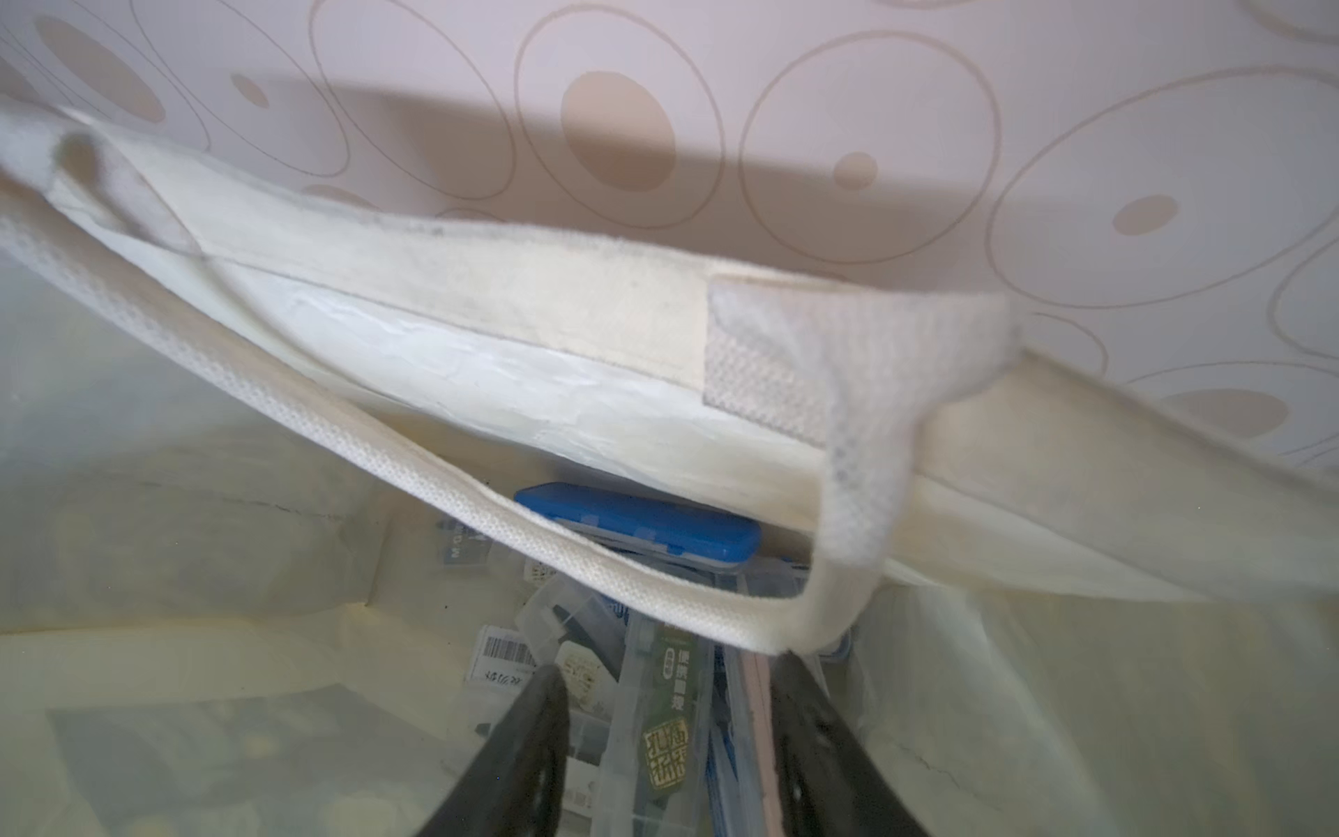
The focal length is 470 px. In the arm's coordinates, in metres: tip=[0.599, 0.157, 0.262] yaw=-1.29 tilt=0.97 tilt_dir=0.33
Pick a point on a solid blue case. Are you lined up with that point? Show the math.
Solid blue case: at (638, 525)
Spot straight below the gripper: (689, 688)
Offset right in the picture ~ -0.029 m
Offset up in the picture ~ 0.077 m
Picture right, in the arm's axes = (cos(yaw), sin(yaw)) = (cos(-1.29), sin(-1.29)) = (0.277, -0.961)
Picture up, in the arm's axes = (-sin(yaw), cos(yaw)) = (0.961, 0.277)
Move = offset right * picture right + offset up * picture up = -0.029 * (0.277, -0.961) + 0.077 * (0.961, 0.277) = (0.066, 0.049) m
Target = tip + move = (0.599, 0.157) + (0.066, 0.049) = (0.665, 0.206) m
Distance to move = sqrt(0.066**2 + 0.049**2) = 0.082 m
Lined up (within 0.02 m)? 0.082 >= 0.02, so no
